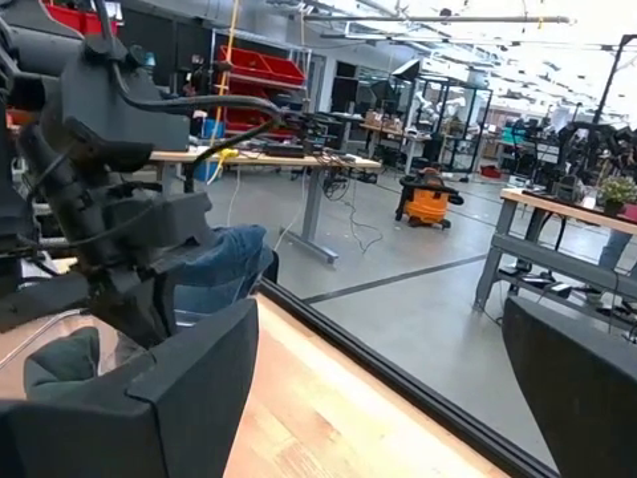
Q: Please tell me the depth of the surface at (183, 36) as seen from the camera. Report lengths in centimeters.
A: 467
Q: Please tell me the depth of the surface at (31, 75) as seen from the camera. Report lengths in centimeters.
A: 31
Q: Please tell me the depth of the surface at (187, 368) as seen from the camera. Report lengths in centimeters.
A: 7
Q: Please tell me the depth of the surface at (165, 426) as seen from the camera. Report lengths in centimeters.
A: 6
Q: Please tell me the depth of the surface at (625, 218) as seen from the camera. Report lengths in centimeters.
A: 227
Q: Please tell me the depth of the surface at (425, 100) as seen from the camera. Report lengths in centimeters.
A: 574
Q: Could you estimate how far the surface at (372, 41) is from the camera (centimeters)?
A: 560
